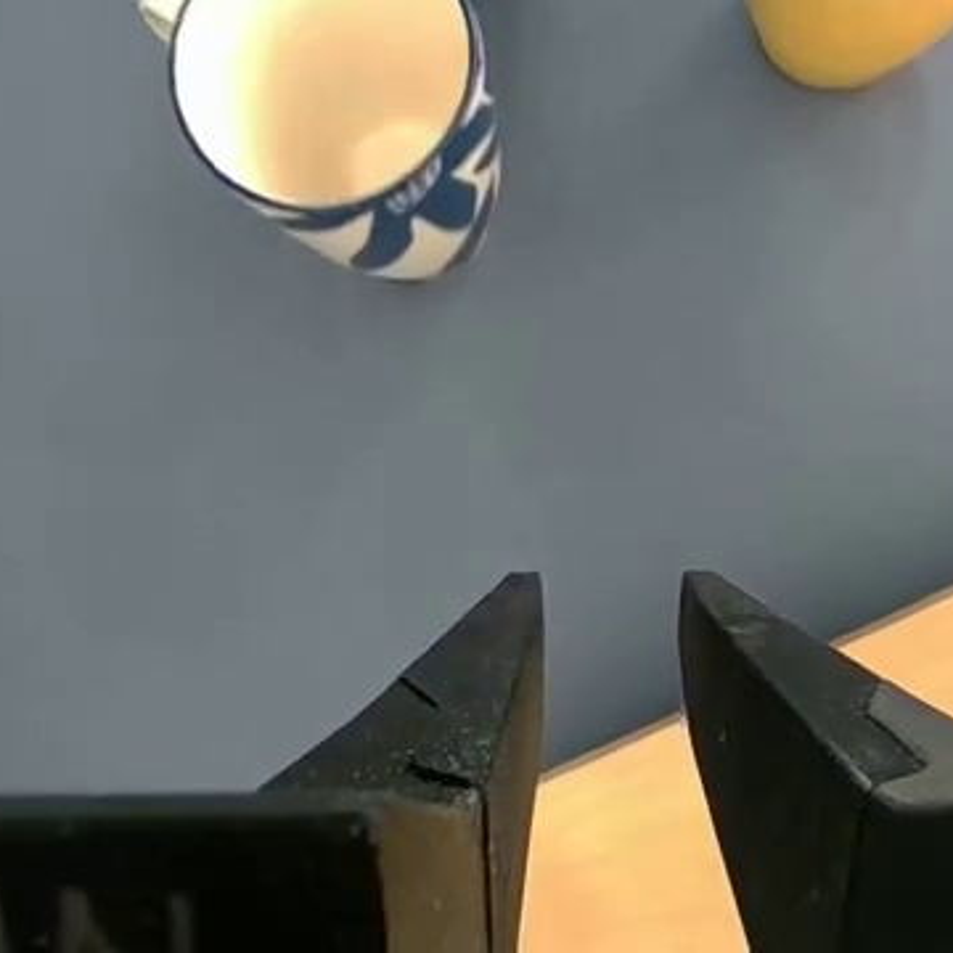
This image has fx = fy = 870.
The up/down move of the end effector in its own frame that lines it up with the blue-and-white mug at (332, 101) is 7.2 centimeters up.
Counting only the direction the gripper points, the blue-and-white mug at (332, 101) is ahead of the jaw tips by 22.5 centimeters.
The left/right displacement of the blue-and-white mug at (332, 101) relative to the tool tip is 8.4 centimeters left.
